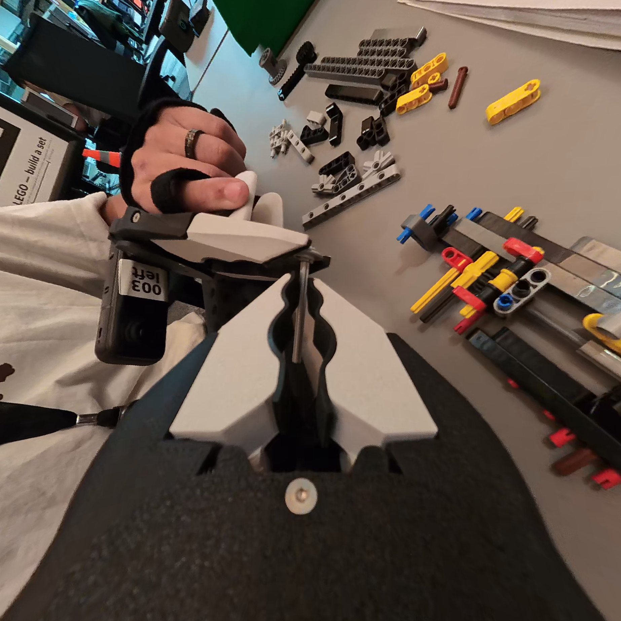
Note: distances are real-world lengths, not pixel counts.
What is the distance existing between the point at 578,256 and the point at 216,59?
0.636 metres

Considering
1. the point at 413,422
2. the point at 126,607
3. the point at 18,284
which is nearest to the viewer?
the point at 126,607

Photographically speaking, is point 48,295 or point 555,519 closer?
point 555,519

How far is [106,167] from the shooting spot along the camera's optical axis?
2323mm

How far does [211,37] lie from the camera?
0.530 metres

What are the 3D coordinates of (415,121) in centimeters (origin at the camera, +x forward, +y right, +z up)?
(19.1, 7.4, 13.3)

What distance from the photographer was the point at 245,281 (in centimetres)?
25.0

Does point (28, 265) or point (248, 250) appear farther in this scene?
point (28, 265)

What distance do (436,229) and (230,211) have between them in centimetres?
11.5

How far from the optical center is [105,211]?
36.2cm

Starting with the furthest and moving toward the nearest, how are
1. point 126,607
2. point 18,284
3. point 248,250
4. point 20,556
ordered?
point 18,284
point 20,556
point 248,250
point 126,607

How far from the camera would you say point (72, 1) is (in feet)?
12.506

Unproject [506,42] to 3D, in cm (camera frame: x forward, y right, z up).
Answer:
(16.2, 11.6, 15.9)

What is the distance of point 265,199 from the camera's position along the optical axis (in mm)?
186

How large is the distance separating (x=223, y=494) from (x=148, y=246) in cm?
17.5

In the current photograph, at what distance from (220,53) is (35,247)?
448 millimetres

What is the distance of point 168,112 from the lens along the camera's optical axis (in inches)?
7.33

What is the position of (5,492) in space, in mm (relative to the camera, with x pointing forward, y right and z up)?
(178, -203, -121)

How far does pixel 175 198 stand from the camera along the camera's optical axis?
154mm

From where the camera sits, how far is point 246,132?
35.5 cm

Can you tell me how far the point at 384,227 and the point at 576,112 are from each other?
104mm

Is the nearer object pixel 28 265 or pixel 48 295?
pixel 48 295

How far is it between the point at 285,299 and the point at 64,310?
294 millimetres
